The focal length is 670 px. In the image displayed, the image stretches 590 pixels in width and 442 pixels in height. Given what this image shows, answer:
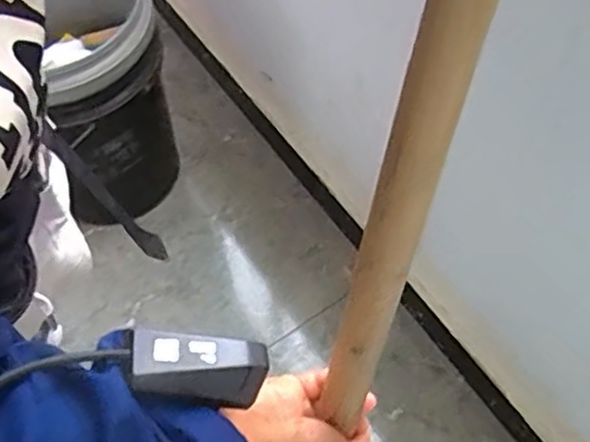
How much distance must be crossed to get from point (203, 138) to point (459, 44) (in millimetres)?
1200

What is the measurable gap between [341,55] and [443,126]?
26.56 inches

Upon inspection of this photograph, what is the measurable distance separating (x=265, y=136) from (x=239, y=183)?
111 millimetres

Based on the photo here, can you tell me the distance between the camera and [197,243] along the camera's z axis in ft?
4.268

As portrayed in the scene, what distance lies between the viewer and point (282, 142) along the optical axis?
1.311 metres

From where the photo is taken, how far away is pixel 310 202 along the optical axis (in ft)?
4.324

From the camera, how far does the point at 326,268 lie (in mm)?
1213

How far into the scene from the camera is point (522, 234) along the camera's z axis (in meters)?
0.809

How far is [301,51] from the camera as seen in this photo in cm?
103.9

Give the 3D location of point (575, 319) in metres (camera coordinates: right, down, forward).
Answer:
(0.343, 0.120, 0.802)

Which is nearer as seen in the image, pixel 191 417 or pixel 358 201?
pixel 191 417

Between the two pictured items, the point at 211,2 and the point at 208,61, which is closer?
the point at 211,2

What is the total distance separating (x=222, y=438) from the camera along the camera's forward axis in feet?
1.111

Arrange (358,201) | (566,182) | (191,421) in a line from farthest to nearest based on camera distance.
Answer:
(358,201)
(566,182)
(191,421)

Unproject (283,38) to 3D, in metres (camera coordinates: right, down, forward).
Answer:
(-0.018, -0.292, 1.075)

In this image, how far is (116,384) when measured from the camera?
32.0cm

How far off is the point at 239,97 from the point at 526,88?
0.823 meters

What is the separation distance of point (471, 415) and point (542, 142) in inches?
22.28

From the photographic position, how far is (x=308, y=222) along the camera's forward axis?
1299 mm

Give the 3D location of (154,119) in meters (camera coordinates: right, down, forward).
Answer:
(-0.265, -0.192, 1.279)

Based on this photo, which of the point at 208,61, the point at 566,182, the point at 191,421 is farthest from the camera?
the point at 208,61

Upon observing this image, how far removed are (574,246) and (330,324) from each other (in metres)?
0.486

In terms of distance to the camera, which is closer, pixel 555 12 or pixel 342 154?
pixel 555 12
